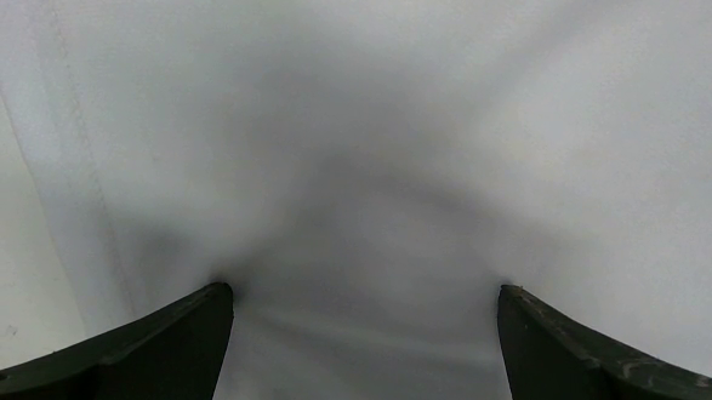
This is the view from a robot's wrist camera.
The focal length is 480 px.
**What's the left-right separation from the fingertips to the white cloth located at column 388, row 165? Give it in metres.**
right 0.008m

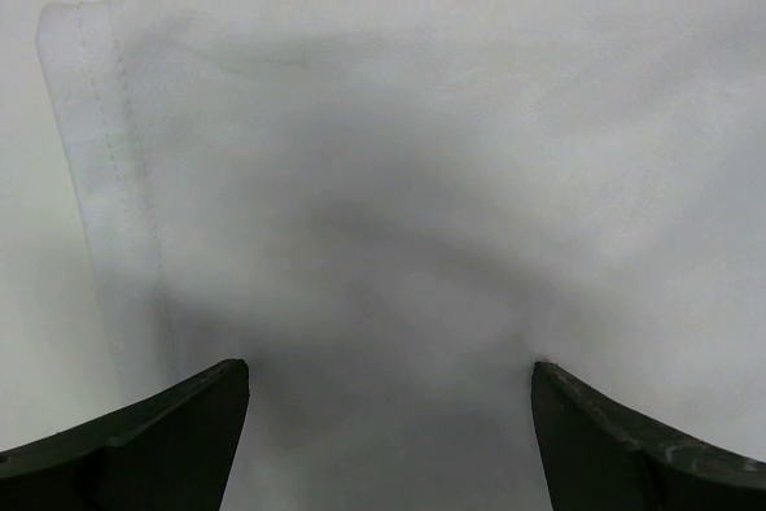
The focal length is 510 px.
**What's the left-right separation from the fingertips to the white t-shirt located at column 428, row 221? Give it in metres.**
right 0.012m

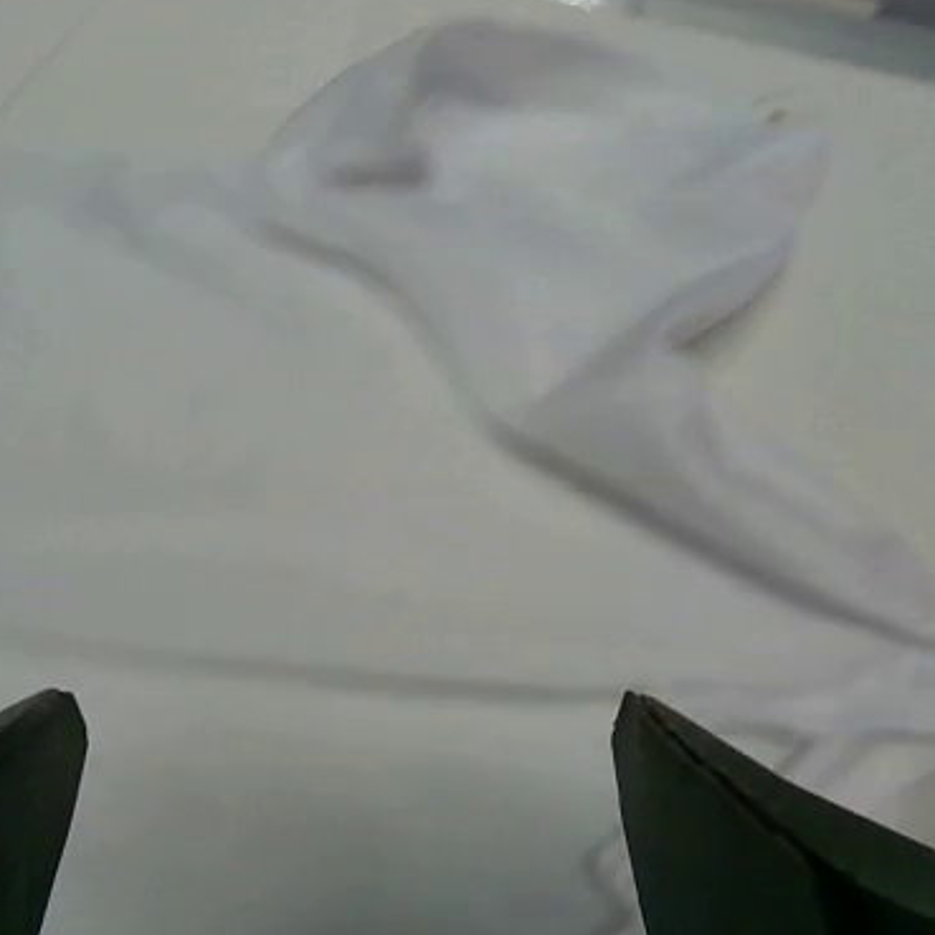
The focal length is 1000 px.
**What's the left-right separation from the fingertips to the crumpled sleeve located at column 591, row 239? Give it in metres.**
right 0.066m

